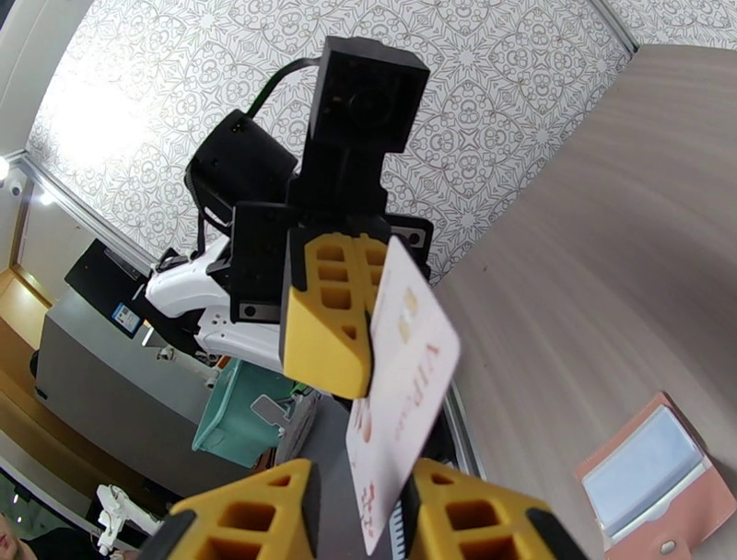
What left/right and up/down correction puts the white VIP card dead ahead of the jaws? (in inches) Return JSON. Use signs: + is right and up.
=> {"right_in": 0.3, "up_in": 1.3}
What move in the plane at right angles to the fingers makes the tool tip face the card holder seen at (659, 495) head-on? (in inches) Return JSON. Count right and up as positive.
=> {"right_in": 8.4, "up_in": -5.3}
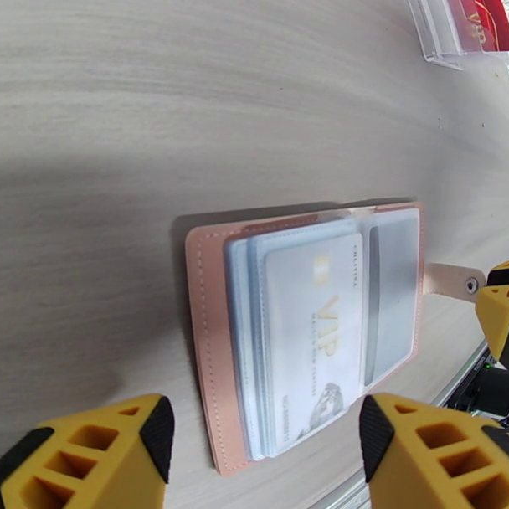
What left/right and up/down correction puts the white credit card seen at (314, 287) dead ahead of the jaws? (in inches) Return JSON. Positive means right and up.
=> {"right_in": 0.8, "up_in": 0.4}
